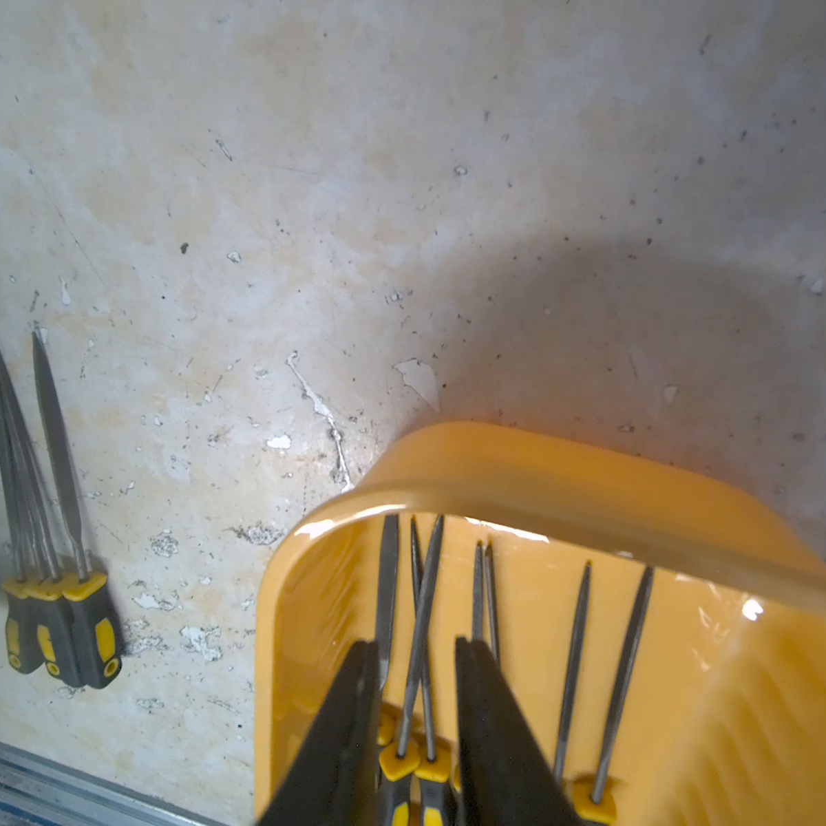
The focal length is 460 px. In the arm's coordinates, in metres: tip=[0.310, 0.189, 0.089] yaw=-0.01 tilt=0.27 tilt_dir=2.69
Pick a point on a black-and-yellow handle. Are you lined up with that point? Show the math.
Black-and-yellow handle: pixel (23, 646)
Spot straight below the gripper: (462, 472)
Offset right in the picture ≈ -0.234 m
Offset up in the picture ≈ -0.125 m
Picture right, in the arm's axes = (cos(yaw), sin(yaw)) = (cos(-0.01), sin(-0.01)) = (1.000, -0.010)
Picture up, in the arm's axes = (-sin(yaw), cos(yaw)) = (0.010, 1.000)
Move = offset right · picture right + offset up · picture up = -0.234 · (1.000, -0.010) + (-0.125) · (0.010, 1.000) = (-0.235, -0.123) m
Target = tip + move = (0.310, 0.189) + (-0.235, -0.123) = (0.075, 0.066) m
Length of the move = √((-0.235)² + (-0.123)²) = 0.265 m
Lined up (within 0.02 m)? 0.265 ≥ 0.02, so no
